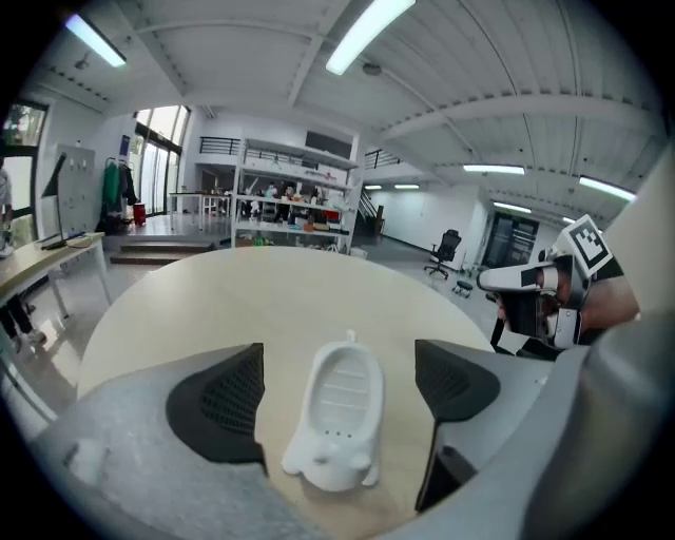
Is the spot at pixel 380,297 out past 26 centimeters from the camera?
yes
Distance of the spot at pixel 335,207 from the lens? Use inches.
96.4 inches
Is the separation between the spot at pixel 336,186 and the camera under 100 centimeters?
no
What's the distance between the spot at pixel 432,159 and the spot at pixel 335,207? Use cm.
303.2 centimeters
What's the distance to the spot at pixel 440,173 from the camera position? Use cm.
359.3 centimeters
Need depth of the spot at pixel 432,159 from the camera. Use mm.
3183 millimeters
